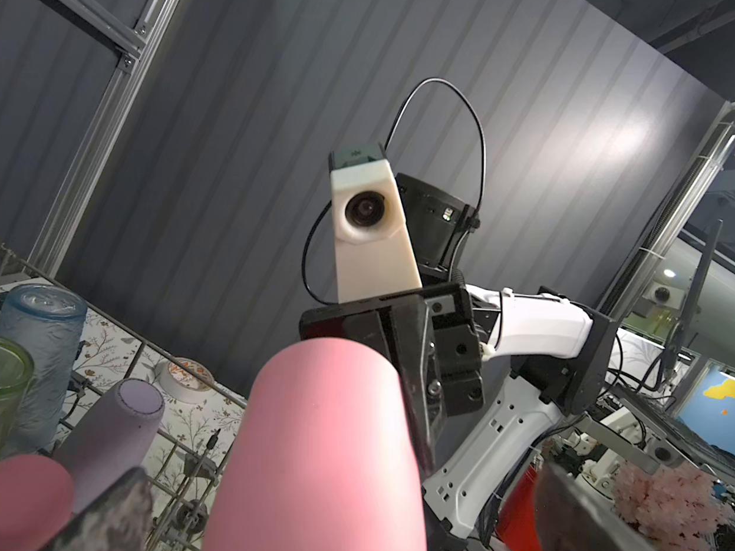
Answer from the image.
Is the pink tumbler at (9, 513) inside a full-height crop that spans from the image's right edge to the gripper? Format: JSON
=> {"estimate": "no"}
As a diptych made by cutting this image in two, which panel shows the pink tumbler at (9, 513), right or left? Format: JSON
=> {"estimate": "left"}
